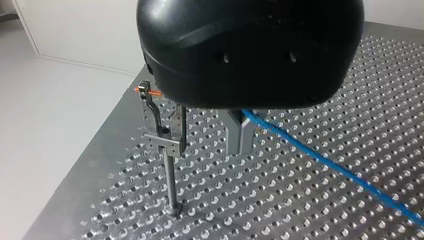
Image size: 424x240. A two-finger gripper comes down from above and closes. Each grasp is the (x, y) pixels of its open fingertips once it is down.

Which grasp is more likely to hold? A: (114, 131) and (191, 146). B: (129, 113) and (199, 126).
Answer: B

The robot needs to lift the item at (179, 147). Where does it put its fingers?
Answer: [[129, 109], [200, 127]]

